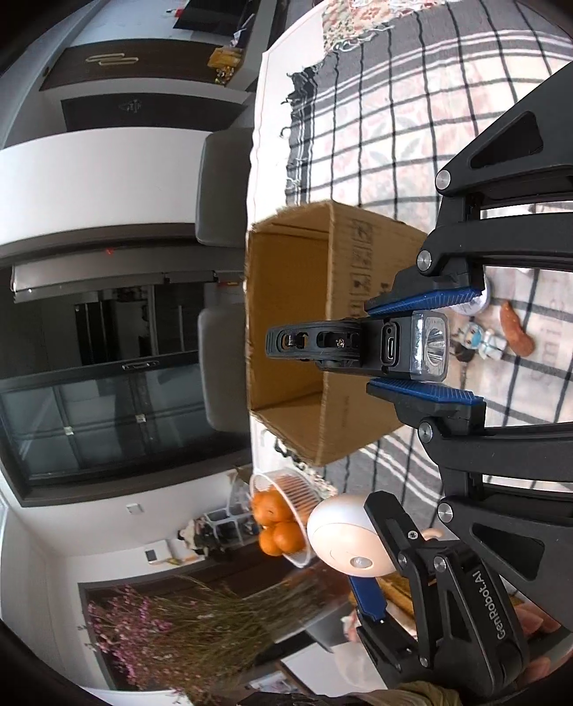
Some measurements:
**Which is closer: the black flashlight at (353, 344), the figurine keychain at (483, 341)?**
the black flashlight

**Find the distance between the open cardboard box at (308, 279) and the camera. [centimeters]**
roughly 35 cm

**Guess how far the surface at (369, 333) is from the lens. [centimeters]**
roughly 11 cm

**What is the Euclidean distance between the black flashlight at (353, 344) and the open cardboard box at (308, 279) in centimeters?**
roughly 26 cm

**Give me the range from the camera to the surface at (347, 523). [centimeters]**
roughly 12 cm

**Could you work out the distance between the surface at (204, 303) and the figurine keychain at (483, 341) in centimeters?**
roughly 334 cm

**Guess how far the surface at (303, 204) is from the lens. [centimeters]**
roughly 20 cm

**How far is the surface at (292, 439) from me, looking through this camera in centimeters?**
roughly 28 cm

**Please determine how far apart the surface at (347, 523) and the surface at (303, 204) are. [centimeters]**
roughly 23 cm

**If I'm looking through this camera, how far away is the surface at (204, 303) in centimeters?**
roughly 319 cm

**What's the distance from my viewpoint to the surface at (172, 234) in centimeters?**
roughly 120 cm

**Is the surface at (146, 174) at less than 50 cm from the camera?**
nope

